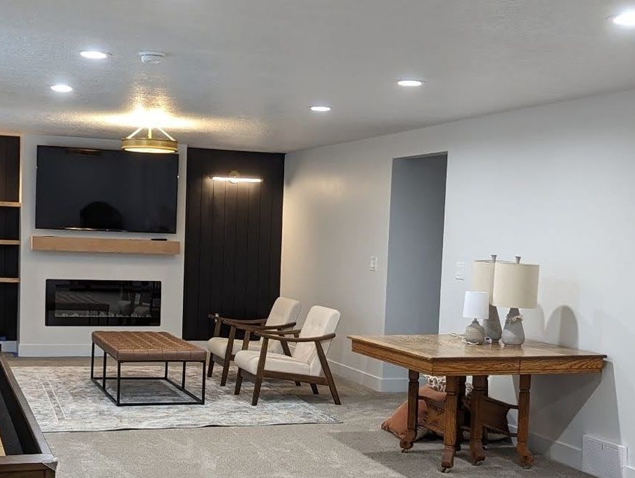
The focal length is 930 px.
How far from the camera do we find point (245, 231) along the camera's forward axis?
420 inches

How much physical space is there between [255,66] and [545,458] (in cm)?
319

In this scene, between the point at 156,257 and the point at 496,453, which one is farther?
the point at 156,257

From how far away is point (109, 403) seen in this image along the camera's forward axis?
7311 mm

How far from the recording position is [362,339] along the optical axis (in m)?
6.21

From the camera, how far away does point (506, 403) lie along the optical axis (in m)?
6.57

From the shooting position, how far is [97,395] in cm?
762

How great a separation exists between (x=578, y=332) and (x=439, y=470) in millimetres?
1284

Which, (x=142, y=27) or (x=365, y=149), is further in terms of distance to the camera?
(x=365, y=149)

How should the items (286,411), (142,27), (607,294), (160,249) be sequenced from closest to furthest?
(142,27) < (607,294) < (286,411) < (160,249)

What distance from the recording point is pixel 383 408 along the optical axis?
7.70m

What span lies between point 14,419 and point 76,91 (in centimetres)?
380

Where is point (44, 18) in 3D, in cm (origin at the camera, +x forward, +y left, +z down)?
(425, 123, -99)

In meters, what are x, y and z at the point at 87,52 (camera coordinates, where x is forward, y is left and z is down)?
(5.04, 1.23, -0.99)

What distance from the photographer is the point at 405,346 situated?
19.5ft

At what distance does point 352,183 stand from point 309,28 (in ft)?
15.9

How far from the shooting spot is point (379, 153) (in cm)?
863

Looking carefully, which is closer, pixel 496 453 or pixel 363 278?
pixel 496 453

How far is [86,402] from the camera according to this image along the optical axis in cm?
729

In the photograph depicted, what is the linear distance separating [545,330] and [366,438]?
4.72 feet

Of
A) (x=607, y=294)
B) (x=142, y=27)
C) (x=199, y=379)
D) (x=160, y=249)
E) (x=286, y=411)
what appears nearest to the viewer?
(x=142, y=27)

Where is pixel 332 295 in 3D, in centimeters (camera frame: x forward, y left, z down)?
(948, -15, 59)

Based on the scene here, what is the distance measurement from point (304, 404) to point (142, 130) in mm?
2620
